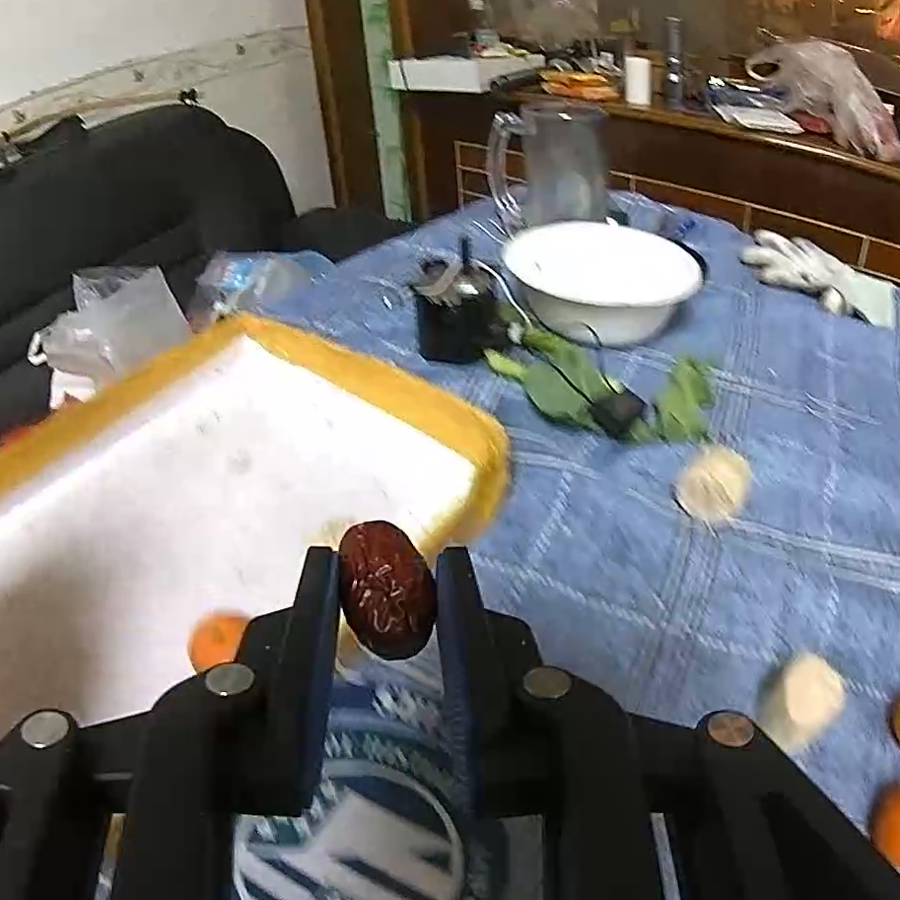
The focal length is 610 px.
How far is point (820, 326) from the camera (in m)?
0.408
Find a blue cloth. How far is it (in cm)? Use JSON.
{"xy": [883, 455], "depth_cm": 29.4}
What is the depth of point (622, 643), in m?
0.241
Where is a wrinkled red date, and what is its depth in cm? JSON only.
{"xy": [387, 588], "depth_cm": 10.9}
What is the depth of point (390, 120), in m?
1.359
